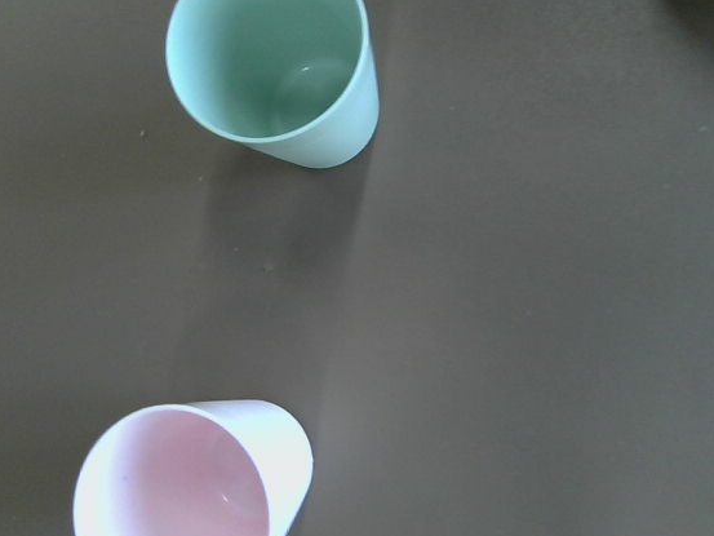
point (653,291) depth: 258 millimeters
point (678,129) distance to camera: 261 millimeters
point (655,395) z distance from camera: 255 millimeters
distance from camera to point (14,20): 342 millimeters
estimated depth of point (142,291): 311 millimeters
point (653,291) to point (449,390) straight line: 100 millimeters
